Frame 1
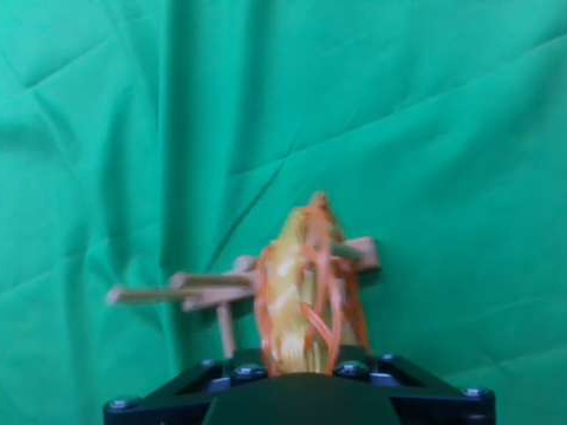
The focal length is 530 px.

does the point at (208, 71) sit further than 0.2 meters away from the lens Yes
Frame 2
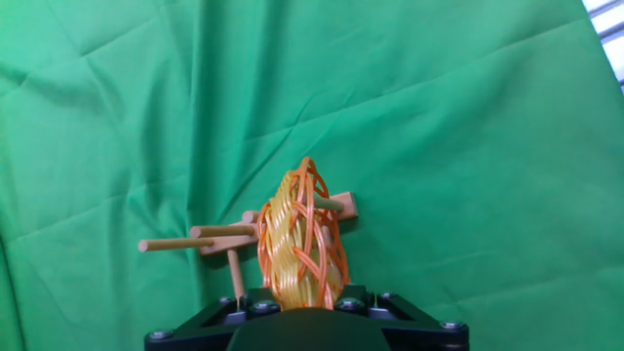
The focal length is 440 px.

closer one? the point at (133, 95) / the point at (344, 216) The point at (344, 216)
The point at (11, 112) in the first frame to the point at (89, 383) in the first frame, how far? 0.274 meters
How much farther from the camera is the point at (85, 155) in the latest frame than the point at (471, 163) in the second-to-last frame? 0.144 meters
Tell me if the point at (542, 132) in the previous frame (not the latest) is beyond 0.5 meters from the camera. No
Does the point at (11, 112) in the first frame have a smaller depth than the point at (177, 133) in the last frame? No
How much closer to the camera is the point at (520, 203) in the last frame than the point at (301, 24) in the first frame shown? 0.074 meters
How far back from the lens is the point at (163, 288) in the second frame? 0.453 meters
